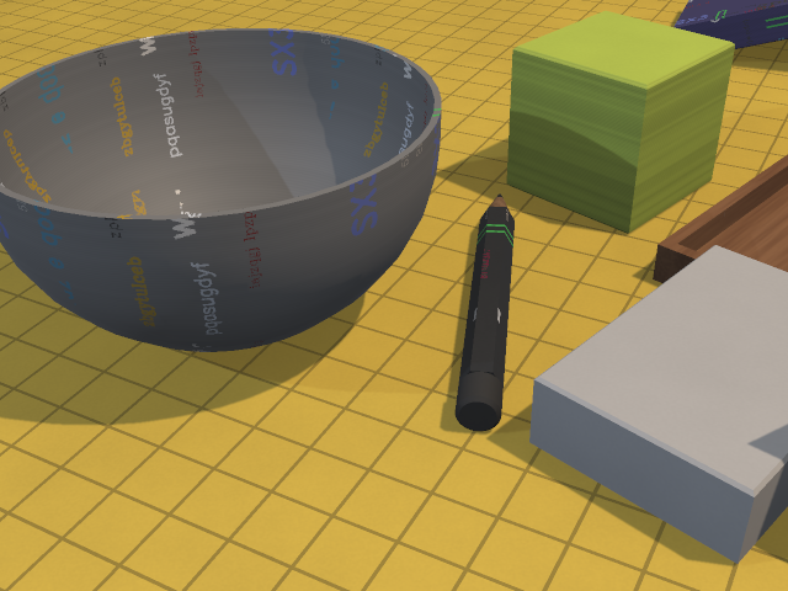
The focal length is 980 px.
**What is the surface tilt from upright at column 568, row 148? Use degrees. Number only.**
0

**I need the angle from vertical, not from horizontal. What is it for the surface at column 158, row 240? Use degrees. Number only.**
1

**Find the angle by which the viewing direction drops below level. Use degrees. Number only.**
34

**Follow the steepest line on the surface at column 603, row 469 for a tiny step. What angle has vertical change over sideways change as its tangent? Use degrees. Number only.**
90

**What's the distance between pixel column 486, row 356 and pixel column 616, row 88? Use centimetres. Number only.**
9.9

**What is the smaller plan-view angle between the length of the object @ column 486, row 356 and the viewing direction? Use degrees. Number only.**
9

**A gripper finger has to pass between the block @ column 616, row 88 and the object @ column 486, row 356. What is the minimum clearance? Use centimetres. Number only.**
1.4

